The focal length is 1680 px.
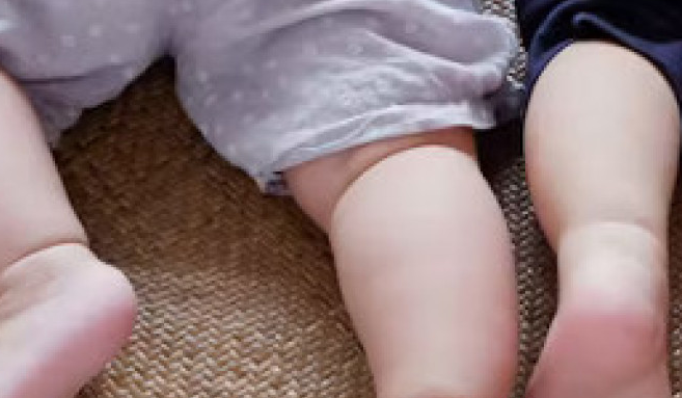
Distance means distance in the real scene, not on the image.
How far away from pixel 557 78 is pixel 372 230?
147 millimetres

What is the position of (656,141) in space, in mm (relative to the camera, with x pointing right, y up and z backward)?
(184, 33, -973)

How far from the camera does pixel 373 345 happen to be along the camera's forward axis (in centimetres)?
94

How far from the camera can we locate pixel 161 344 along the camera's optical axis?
3.35 ft

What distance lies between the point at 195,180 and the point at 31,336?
0.69 ft

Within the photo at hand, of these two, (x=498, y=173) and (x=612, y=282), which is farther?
(x=498, y=173)

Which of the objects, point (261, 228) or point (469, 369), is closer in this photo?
point (469, 369)

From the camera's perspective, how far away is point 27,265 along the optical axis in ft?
3.12

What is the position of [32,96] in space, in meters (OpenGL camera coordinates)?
(-0.19, 0.06, -1.06)

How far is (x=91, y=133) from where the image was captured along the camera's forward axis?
43.9 inches

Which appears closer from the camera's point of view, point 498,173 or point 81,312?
point 81,312

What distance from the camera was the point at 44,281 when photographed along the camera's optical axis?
945 millimetres

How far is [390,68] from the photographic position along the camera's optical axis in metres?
1.00

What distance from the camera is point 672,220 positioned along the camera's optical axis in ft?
3.48

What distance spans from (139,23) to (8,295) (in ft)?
0.63

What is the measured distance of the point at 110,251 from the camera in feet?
3.49

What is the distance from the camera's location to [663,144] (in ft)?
3.20

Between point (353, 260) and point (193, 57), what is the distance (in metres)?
0.18

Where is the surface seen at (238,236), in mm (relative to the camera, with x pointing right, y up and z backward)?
(-65, -24, -1070)

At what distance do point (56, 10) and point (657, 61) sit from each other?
1.18 feet

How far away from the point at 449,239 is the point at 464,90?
112 mm
